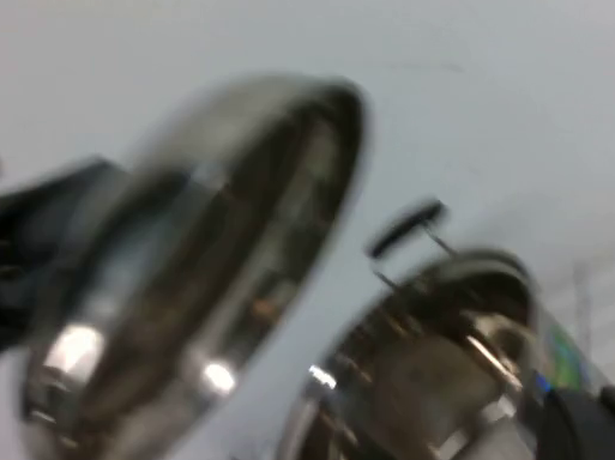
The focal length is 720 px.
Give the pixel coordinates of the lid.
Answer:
[187,289]

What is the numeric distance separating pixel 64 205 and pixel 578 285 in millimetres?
393

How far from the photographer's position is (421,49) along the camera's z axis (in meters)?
0.56

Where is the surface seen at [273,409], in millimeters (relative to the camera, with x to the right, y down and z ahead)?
(-37, 197, 795)

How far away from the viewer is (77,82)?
0.64 m

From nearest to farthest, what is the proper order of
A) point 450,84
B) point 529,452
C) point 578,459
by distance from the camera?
1. point 578,459
2. point 529,452
3. point 450,84

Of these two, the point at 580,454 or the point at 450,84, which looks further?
the point at 450,84

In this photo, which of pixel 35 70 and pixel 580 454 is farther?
pixel 35 70

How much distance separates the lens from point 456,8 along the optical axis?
538 mm

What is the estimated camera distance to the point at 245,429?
2.669 ft

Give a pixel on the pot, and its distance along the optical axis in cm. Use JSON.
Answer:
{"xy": [426, 397], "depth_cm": 54.7}

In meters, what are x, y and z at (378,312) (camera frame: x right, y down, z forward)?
(0.054, 0.062, 0.549)

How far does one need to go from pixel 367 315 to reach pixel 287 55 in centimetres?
21.6

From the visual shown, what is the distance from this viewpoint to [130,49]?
0.61 meters

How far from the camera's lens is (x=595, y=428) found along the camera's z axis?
99 millimetres

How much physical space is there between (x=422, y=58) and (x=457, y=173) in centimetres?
10.9

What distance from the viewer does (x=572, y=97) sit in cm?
56.6

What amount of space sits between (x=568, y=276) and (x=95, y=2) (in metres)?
0.43

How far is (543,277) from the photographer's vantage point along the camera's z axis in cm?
59.7
